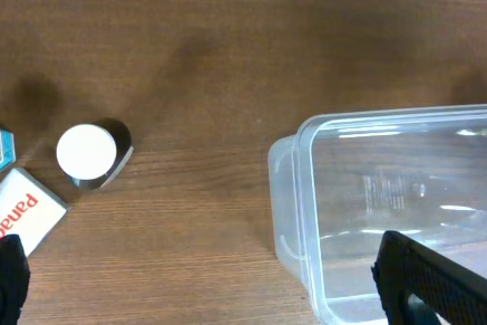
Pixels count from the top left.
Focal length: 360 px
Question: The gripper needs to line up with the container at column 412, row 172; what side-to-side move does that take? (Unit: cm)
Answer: 19.7 centimetres to the right

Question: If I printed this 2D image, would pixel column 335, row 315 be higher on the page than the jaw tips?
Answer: No

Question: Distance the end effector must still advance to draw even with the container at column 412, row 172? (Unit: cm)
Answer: Roughly 21.6 centimetres

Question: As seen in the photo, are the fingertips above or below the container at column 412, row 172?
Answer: Below

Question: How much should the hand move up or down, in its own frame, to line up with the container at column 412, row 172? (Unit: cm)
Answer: 11.9 centimetres down

